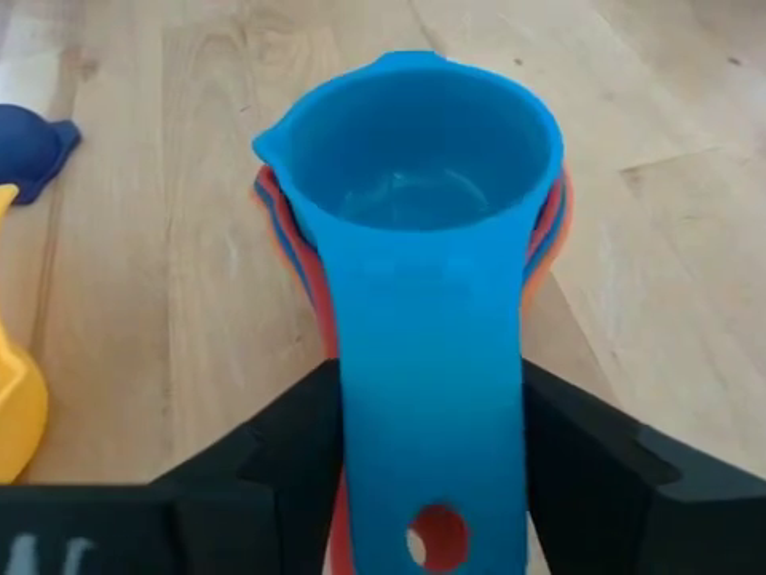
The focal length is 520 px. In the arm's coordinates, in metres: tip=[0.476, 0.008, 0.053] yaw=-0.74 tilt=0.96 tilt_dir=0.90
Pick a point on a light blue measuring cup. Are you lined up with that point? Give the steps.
Light blue measuring cup: at (407, 176)
Where the gripper would land, going straight down: (420, 378)
Offset right in the picture ≈ -0.001 m
Offset up in the picture ≈ 0.059 m
Picture right, in the arm's axes = (cos(yaw), sin(yaw)) = (cos(-0.74), sin(-0.74)) = (0.738, -0.674)
Picture up, in the arm's axes = (-sin(yaw), cos(yaw)) = (0.674, 0.738)
Move = offset right · picture right + offset up · picture up = -0.001 · (0.738, -0.674) + 0.059 · (0.674, 0.738) = (0.039, 0.044) m
New position = tip + move = (0.476, 0.008) + (0.039, 0.044) = (0.515, 0.052) m
Length of the move = √(0.039² + 0.044²) = 0.059 m
Lined up (within 0.02 m)? 0.059 ≥ 0.02, so no
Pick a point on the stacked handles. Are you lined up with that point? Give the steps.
Stacked handles: at (426, 463)
Where the gripper would land, going straight down: (420, 378)
Offset right in the picture ≈ 0.000 m
Offset up in the picture ≈ -0.022 m
Picture right, in the arm's axes = (cos(yaw), sin(yaw)) = (cos(-0.74), sin(-0.74)) = (0.738, -0.674)
Picture up, in the arm's axes = (-sin(yaw), cos(yaw)) = (0.674, 0.738)
Move = offset right · picture right + offset up · picture up = 0.000 · (0.738, -0.674) + (-0.022) · (0.674, 0.738) = (-0.015, -0.016) m
New position = tip + move = (0.476, 0.008) + (-0.015, -0.016) = (0.461, -0.008) m
Length of the move = √((-0.015)² + (-0.016)²) = 0.022 m
Lined up (within 0.02 m)? 0.022 ≥ 0.02, so no
